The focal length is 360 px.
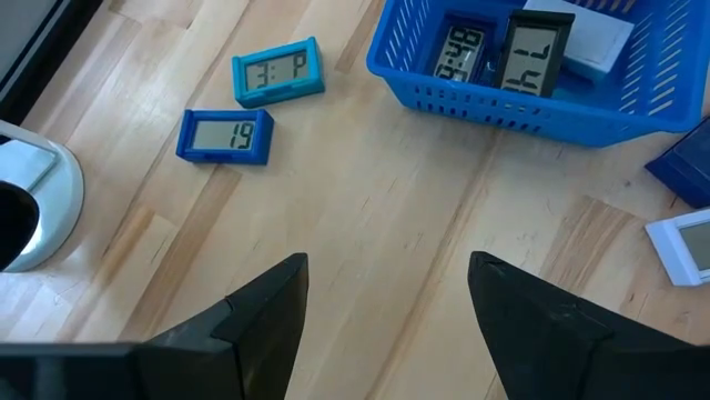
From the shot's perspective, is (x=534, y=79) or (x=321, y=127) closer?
(x=534, y=79)

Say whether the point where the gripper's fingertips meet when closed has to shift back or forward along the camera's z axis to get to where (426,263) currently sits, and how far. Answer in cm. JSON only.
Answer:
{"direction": "forward", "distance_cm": 10.7}

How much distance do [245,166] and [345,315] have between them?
0.404 ft

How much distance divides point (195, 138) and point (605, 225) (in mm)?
265

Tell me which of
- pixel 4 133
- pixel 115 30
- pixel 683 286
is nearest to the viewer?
pixel 683 286

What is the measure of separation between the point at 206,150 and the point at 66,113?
0.498 feet

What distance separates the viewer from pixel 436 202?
22.4 centimetres

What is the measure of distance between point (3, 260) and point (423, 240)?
0.815 ft

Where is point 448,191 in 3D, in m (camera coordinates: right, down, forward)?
(0.056, -0.008, 0.224)

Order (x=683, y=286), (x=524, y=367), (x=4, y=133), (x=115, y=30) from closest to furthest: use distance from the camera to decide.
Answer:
1. (x=524, y=367)
2. (x=683, y=286)
3. (x=4, y=133)
4. (x=115, y=30)

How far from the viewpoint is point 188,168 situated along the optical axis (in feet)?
0.86

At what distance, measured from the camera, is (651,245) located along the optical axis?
0.20 m

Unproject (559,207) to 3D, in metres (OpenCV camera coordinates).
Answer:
(0.119, 0.002, 0.210)

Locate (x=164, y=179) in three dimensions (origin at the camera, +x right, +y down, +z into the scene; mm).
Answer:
(-142, -18, 262)

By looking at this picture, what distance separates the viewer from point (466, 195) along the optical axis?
0.22 m

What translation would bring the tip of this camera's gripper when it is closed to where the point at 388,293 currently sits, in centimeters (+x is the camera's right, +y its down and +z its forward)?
(0.8, 3.5, 10.7)

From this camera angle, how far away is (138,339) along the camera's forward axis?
0.24 metres

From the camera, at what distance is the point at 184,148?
248 millimetres

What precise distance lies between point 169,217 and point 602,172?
28.4 centimetres

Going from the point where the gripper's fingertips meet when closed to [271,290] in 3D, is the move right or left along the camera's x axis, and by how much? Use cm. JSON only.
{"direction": "left", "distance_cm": 2.9}

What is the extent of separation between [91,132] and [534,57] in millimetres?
326

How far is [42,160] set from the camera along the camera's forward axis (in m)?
0.27

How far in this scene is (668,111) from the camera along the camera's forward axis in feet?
0.55

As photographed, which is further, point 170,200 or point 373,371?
point 170,200

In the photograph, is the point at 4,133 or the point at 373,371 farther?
the point at 4,133

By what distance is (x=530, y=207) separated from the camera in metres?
0.21

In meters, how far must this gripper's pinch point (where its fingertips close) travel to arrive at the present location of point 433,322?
0.12
